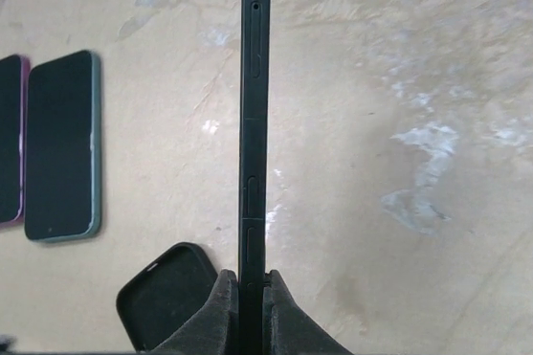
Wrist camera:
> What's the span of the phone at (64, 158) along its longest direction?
About 14.7 cm.
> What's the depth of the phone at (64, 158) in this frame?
About 31.6 cm.
